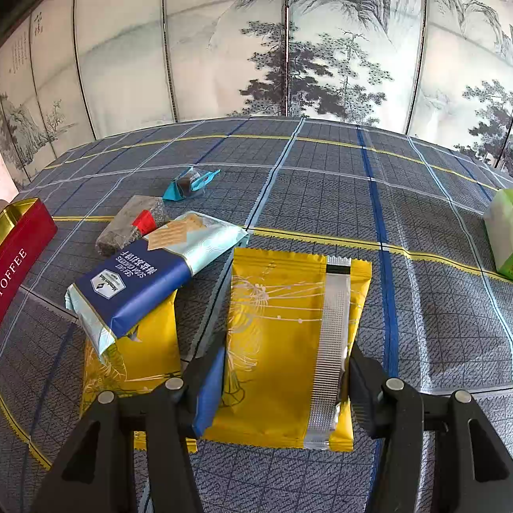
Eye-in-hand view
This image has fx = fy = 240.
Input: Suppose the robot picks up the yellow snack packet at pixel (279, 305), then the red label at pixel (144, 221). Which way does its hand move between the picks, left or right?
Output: Left
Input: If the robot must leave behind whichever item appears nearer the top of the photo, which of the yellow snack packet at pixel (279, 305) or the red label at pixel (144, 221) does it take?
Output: The yellow snack packet
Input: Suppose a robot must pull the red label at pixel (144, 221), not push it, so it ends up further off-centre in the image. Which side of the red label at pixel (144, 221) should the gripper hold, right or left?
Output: Left
